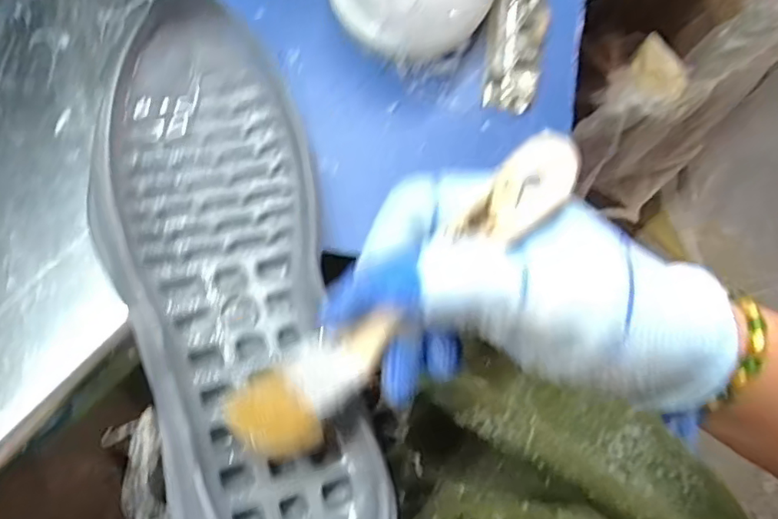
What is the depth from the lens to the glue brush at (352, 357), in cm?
21.2
